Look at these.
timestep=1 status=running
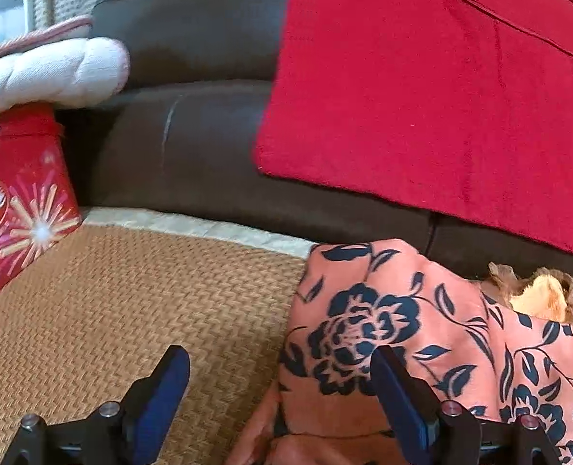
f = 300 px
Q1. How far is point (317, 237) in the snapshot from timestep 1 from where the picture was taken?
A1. About 31.4 cm from the camera.

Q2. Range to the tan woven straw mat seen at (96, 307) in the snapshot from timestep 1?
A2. Looks like 20.5 cm.

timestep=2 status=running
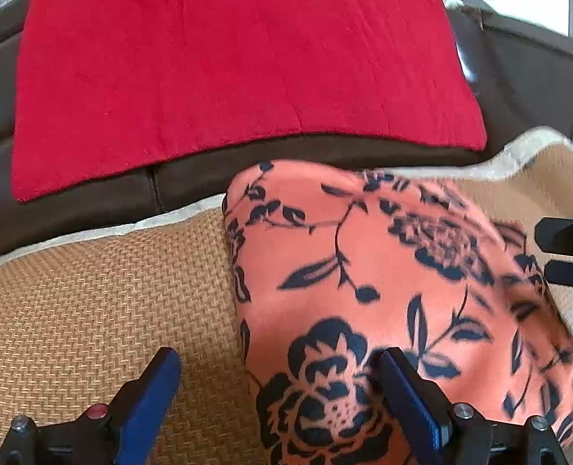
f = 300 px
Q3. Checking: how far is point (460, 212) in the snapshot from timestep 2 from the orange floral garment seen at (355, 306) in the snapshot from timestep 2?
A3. They're about 13.9 cm apart.

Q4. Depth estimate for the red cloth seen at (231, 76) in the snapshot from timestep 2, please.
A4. Around 38.3 cm.

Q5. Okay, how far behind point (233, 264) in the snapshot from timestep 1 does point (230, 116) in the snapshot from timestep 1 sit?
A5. Close to 4.6 cm.

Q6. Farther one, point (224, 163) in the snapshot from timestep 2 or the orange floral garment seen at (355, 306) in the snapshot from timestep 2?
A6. Point (224, 163) in the snapshot from timestep 2, I'd say.

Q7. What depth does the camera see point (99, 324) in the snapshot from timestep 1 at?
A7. That's 19.1 cm.

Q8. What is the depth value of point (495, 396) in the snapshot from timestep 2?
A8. That's 9.7 cm.

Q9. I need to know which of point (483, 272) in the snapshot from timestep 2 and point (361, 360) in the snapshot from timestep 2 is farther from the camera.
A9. Point (483, 272) in the snapshot from timestep 2, I'd say.

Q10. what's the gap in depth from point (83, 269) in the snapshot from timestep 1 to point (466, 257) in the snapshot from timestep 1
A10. 4.5 cm.

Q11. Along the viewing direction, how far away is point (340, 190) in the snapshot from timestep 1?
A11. Around 29.6 cm.

